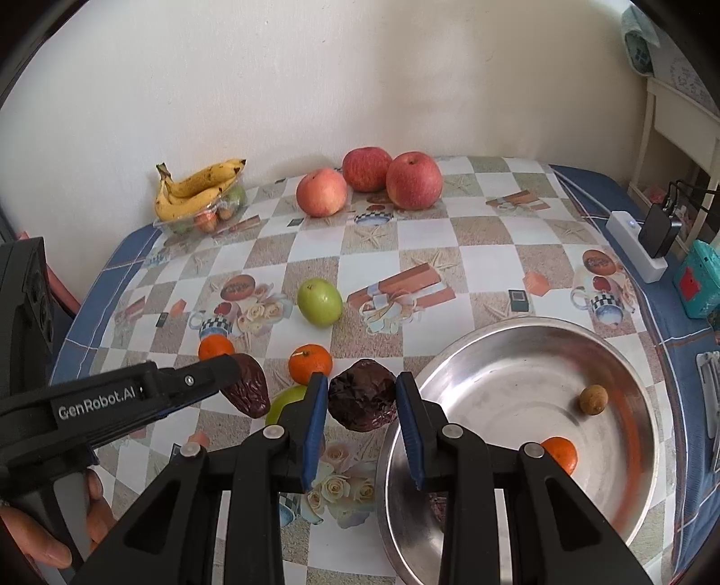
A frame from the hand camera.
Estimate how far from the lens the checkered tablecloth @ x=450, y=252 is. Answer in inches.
It's 11.0 inches away.
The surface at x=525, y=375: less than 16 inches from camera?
Yep.
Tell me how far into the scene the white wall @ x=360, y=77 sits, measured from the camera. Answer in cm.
Maybe 32.9 centimetres.
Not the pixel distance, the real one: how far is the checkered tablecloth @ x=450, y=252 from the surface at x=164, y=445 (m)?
It comes to 0.374 metres.
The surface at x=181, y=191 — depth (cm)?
Depth: 41.2 centimetres.
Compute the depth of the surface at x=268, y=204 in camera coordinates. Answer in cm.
Around 44.7 centimetres.
